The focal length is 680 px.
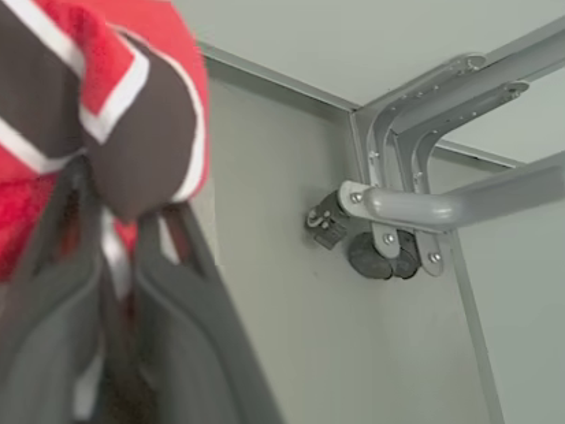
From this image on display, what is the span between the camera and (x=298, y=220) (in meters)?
0.845

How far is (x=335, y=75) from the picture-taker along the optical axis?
88.8 cm

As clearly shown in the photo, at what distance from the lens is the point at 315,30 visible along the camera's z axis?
79.1cm

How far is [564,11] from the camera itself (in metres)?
0.829

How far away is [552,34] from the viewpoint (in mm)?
827

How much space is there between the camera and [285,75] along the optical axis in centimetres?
87.1

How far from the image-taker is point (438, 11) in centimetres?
79.3

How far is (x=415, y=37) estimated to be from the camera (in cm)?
83.3

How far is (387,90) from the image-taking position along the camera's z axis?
939 mm
